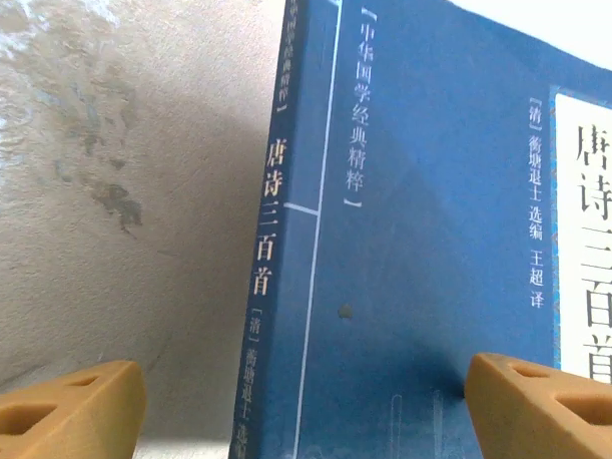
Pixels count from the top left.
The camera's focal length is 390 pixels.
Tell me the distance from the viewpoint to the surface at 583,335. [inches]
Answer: 4.6 in
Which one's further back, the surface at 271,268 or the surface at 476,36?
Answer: The surface at 476,36
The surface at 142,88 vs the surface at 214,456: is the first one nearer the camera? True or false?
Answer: True
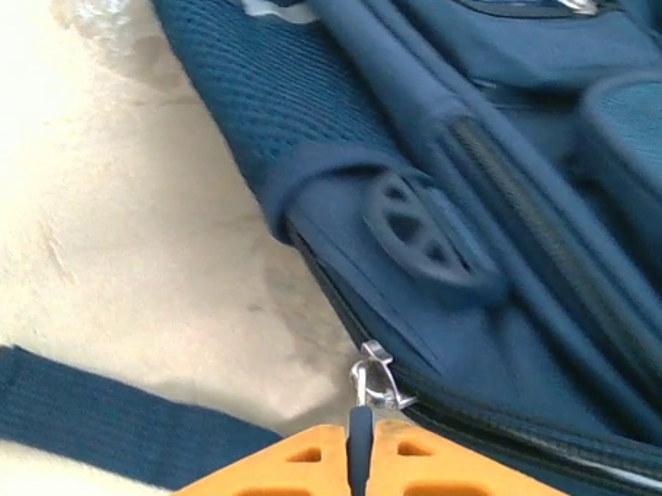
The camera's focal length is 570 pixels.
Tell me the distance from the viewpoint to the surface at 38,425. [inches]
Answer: 6.6 in
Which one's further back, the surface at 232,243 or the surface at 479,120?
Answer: The surface at 232,243
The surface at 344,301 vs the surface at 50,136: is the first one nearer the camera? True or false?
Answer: True
